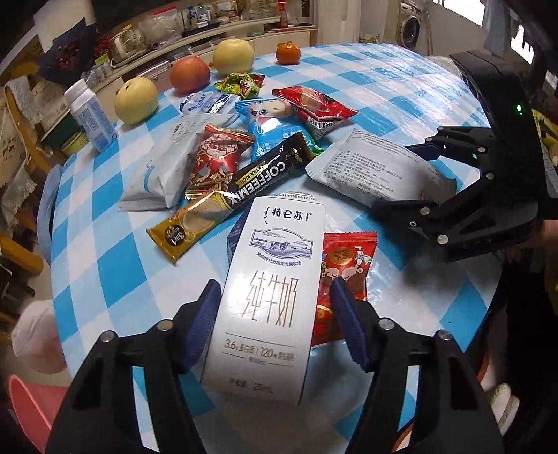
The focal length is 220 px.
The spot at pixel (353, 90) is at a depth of 279 mm.
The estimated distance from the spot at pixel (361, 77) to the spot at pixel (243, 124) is 270 mm.
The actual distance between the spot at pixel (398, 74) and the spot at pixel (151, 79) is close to 1207 mm.
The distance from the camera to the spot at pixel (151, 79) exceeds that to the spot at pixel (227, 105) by 608 mm.
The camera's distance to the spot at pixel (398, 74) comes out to 337 mm.
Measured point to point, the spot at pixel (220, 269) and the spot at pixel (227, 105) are 198 mm apart.
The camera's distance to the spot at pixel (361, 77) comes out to 311 mm.
